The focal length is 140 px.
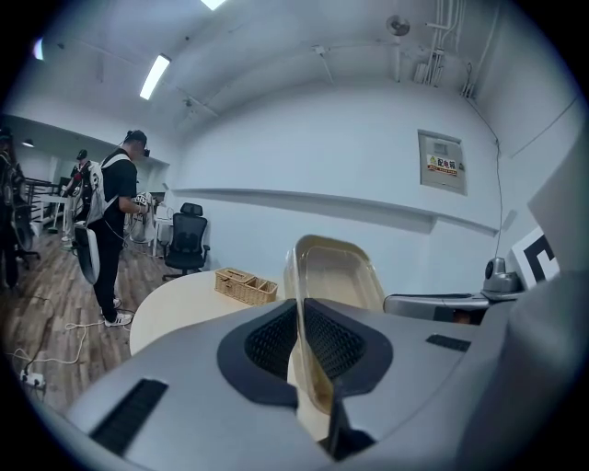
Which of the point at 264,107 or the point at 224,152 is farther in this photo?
the point at 224,152

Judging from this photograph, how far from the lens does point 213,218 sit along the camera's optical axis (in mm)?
1888

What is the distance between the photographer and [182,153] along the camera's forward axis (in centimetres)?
236.3

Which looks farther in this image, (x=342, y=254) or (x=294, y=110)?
(x=294, y=110)

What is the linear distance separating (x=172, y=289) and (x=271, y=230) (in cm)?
108.8

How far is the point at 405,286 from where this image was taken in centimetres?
95.4

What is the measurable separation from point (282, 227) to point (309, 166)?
2.148 feet

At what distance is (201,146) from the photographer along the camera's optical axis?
2020mm

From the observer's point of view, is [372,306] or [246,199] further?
[246,199]

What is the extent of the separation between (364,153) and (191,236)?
2.23m

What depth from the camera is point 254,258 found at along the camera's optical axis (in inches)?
61.45

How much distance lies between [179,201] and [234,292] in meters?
2.98

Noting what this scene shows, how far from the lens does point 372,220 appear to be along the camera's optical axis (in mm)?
1103

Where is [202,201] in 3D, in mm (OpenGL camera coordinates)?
(-1557, 552, -2046)

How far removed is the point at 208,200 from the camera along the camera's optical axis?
1970 millimetres

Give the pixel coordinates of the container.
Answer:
[336, 271]

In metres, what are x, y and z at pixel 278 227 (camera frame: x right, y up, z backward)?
(-0.175, 0.065, -1.457)

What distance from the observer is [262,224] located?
153.7 centimetres
